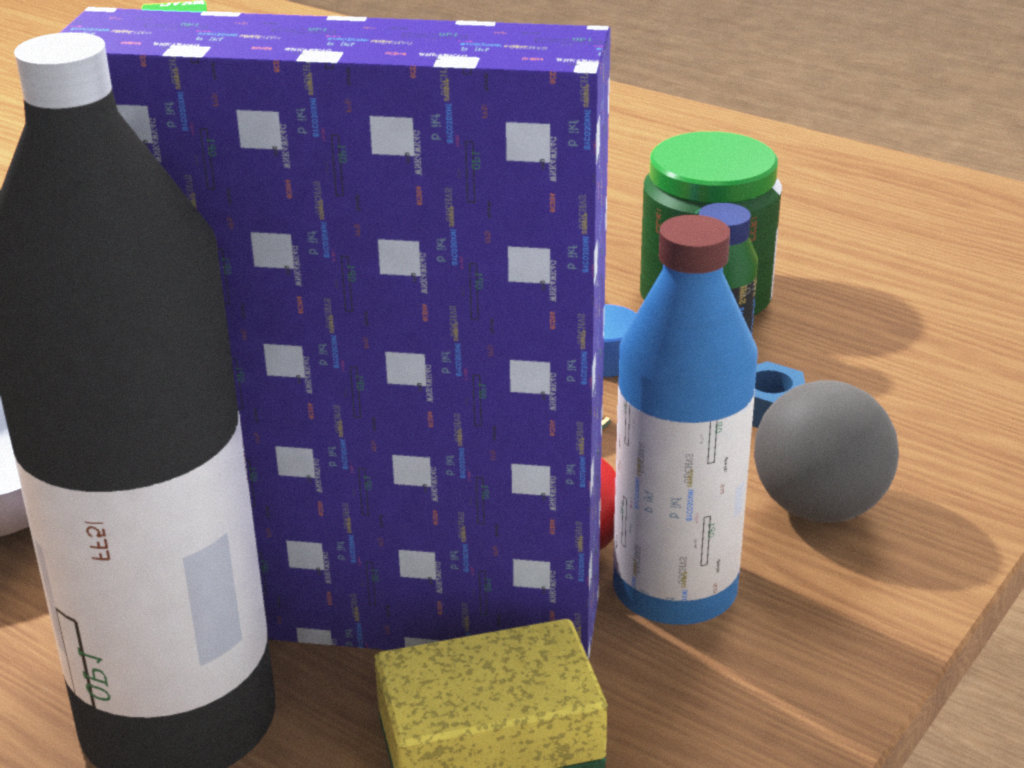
### What's the distance from my viewpoint to the box near (398, 302)? Answer in a sentence.
Along the camera's viewing axis, the box near (398, 302) is 62.4cm out.

### How much larger is the depth of the spot at pixel (0, 154) than that of the sponge near (493, 701)? Answer in a sentence.
Relative to the camera, the spot at pixel (0, 154) is deeper than the sponge near (493, 701) by 57.5cm.

### the depth at the bottle near (683, 433)? Tell me briefly.
The bottle near (683, 433) appears at a camera distance of 68.2cm.

### What distance is the spot at pixel (283, 50) from the camera at? Answer in a sentence.
Looking through the camera, the spot at pixel (283, 50) is about 58.5cm away.

